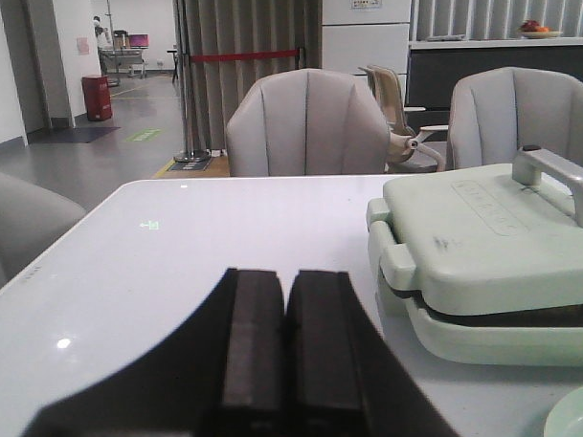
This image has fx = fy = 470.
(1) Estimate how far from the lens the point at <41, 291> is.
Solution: 0.536 meters
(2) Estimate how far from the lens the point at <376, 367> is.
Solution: 0.082 meters
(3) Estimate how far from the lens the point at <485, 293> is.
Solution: 0.344 meters
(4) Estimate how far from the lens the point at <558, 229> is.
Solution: 0.383 meters
